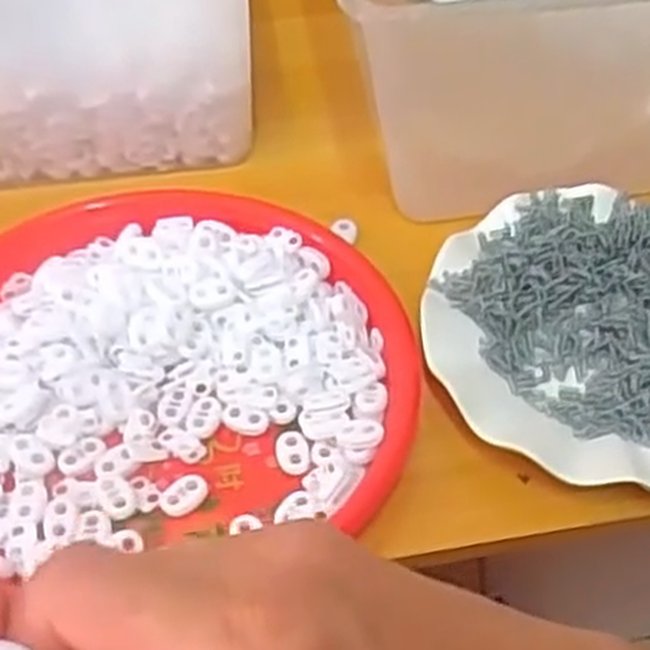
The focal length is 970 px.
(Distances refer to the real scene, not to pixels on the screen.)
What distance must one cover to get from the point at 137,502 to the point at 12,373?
3.46 inches

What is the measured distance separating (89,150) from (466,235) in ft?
0.680

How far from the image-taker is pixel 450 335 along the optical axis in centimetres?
47.6

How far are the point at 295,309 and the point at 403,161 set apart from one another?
0.110m

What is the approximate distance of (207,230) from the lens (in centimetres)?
52.5

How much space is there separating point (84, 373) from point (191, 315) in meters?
0.056

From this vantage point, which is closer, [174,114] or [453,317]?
[453,317]

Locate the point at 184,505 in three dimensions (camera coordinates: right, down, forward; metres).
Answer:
(-0.062, 0.082, 0.445)

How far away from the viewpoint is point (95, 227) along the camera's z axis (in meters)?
0.544

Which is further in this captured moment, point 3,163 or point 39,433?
point 3,163

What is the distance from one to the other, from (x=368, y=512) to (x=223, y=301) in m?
0.130

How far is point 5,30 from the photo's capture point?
0.571m

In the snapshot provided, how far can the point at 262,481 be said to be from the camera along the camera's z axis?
1.485ft

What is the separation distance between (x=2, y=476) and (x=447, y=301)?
0.220 meters

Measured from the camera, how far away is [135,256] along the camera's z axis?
509 millimetres

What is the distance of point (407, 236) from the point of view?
548mm

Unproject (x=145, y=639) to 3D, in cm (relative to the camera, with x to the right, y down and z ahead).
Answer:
(-3.6, 6.3, 19.6)

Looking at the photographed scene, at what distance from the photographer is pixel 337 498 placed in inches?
17.13

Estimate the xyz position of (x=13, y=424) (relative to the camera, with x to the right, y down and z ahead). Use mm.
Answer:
(-139, 48, 470)

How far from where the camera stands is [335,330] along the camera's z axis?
1.590ft
